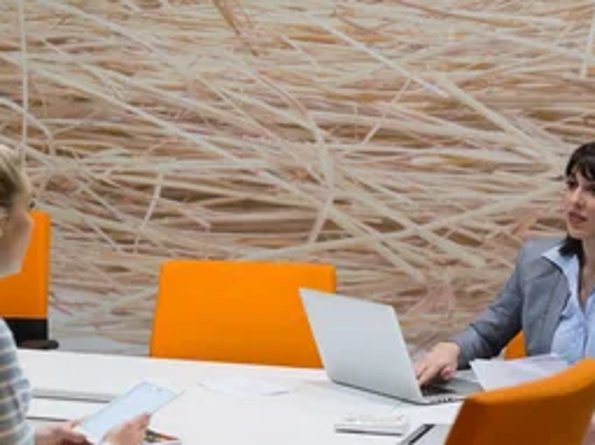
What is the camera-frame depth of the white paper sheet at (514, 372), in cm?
285.7
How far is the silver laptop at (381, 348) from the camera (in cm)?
313.9
